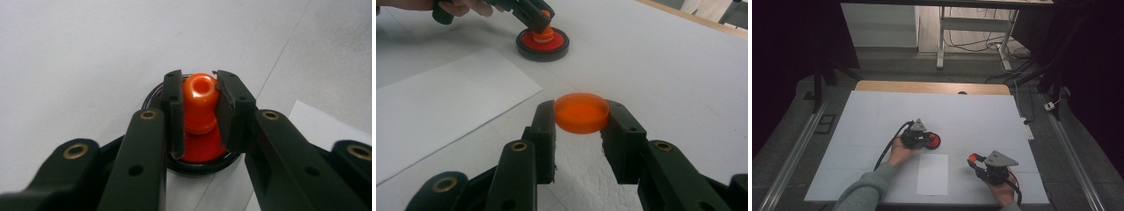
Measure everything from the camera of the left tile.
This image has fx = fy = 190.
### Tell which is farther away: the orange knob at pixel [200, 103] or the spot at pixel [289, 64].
The spot at pixel [289, 64].

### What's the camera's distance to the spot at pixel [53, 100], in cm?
Approximately 13.3 cm.

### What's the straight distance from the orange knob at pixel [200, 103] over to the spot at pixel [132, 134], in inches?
Approximately 1.8 in.

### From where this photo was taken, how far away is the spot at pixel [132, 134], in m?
Approximately 0.062 m.

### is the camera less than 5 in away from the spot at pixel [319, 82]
No.

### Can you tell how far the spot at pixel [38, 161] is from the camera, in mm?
Approximately 112 mm.

